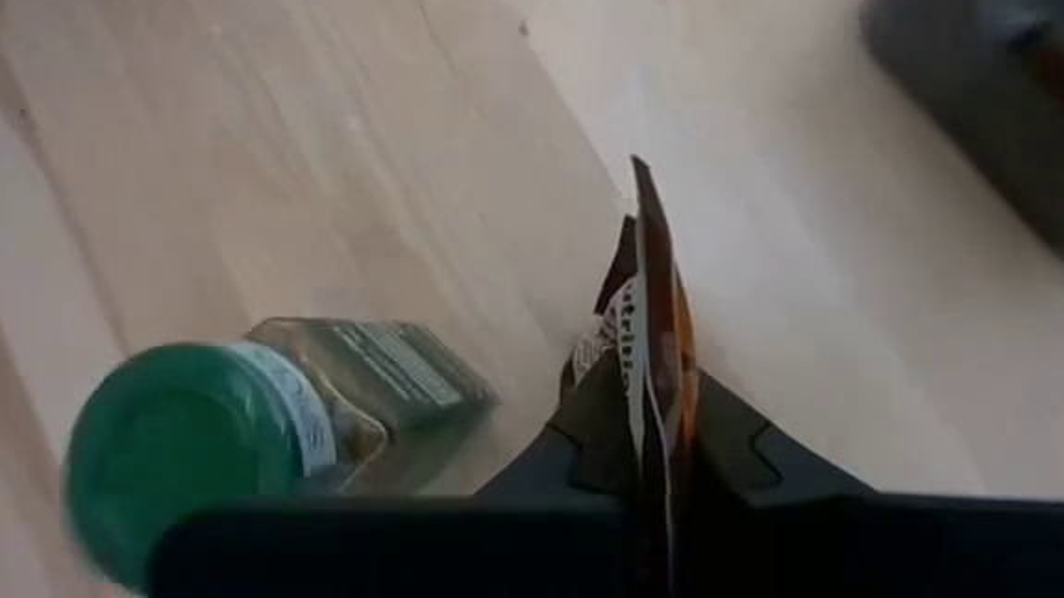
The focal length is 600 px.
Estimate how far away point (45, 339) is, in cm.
23.1
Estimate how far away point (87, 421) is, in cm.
10.4
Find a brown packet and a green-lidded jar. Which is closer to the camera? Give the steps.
Brown packet: at (665, 402), depth ≈ 7.5 cm
Green-lidded jar: at (324, 406), depth ≈ 11.2 cm
Compare the depths: 7.5 < 11.2
Closer to the camera: brown packet
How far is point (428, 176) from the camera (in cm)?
21.5
